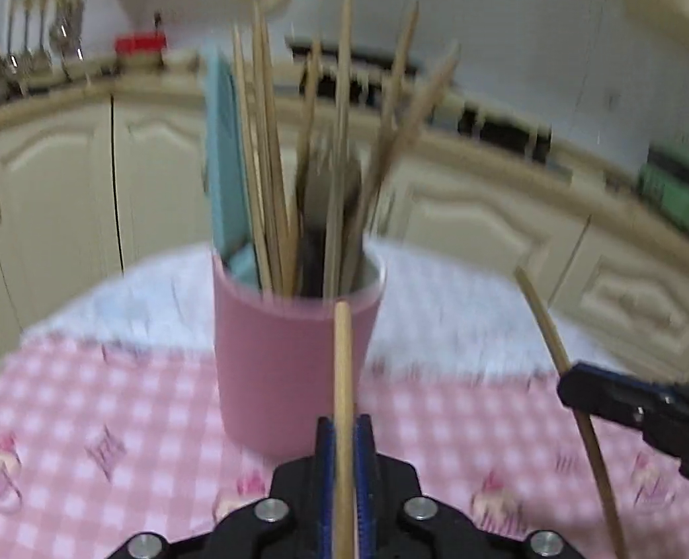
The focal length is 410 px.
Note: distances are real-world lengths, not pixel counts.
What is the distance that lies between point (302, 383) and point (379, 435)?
94 mm

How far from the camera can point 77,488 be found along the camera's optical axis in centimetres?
16.3

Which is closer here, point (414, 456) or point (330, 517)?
point (330, 517)

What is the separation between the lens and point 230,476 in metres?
0.196

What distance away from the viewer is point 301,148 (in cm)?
20.3

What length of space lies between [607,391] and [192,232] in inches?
41.93

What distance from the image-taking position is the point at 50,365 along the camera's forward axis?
22.8cm

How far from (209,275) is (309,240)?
0.572 feet

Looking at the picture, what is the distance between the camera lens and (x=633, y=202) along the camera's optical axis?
2.540 ft

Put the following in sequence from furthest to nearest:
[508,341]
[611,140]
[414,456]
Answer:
[611,140] > [508,341] > [414,456]

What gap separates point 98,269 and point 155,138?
481 millimetres

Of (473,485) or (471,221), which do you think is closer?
(473,485)

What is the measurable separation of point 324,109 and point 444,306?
557mm

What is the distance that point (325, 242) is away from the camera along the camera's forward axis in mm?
207

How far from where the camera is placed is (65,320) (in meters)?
0.264

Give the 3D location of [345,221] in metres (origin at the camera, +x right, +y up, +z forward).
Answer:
(0.001, 0.030, 0.209)

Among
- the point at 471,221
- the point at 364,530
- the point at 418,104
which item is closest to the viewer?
the point at 364,530

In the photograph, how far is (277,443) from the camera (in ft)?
0.648

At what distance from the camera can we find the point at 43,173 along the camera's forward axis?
0.817m

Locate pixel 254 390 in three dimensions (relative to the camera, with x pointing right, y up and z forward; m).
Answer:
(-0.042, -0.051, 0.179)

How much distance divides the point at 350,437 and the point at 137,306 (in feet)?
0.824

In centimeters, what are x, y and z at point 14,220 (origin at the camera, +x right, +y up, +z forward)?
(-82.6, 18.0, 77.0)

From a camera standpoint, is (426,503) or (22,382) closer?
(426,503)
